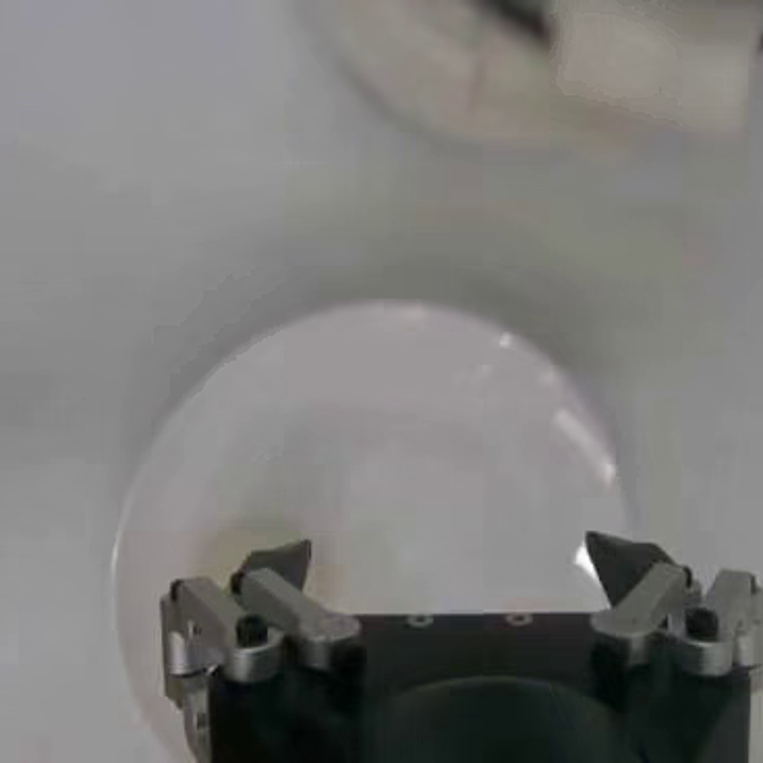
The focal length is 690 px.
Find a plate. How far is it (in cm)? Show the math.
Position in the image: (376, 436)
Opposite edges: (122, 520), (600, 434)
Apparent size = sqrt((600 - 122)^2 + (520 - 434)^2) = 486 px
Actual size ≈ 28.3 cm
Depth = focal length * actual size / apparent size = 690 * 28.3 / 486 = 40.2 cm
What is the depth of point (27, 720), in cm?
36.6
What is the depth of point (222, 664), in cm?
15.0
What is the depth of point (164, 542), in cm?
37.1
